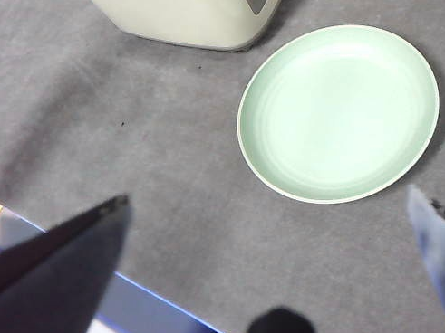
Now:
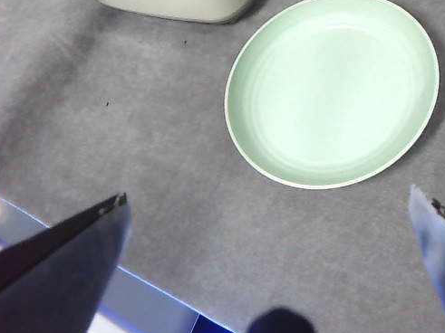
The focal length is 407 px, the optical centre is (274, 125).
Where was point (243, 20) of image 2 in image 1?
[255, 48]
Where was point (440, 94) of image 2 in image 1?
[440, 118]
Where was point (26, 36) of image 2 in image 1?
[46, 60]
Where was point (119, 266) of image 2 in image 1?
[127, 277]
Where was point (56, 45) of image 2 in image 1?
[75, 69]
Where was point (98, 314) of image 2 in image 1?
[105, 327]
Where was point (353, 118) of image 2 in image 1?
[358, 139]
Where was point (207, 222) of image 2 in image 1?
[217, 236]
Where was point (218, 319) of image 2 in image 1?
[227, 331]
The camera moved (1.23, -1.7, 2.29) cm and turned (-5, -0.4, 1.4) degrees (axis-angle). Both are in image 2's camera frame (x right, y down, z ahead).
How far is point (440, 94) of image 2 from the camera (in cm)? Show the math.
In image 1: (440, 118)
Lens distortion: small
Corrected for the turn = (440, 118) rotated by (5, 0.4, -1.4) degrees = (444, 78)
Shift in y = 78 − 94 = -16 px
Pixels from centre = 78 − 125 = -47 px
Depth = (focal length × move down − pixels from centre × move ahead) ÷ shift = (407 × (-1.7) − (-47) × 2.29) ÷ (-16) = (-691.9 − (-107.63)) ÷ (-16) = -584.27 ÷ (-16) = 36.5 cm
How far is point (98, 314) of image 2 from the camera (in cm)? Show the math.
In image 1: (105, 327)
Lens distortion: small
Corrected for the turn = (105, 327) rotated by (5, 0.4, -1.4) degrees = (119, 288)
Shift in y = 288 − 314 = -26 px
Pixels from centre = 288 − 125 = 163 px
Depth = (focal length × move down − pixels from centre × move ahead) ÷ shift = (407 × (-1.7) − 163 × 2.29) ÷ (-26) = (-691.9 − 373.27) ÷ (-26) = -1065.17 ÷ (-26) = 41.0 cm
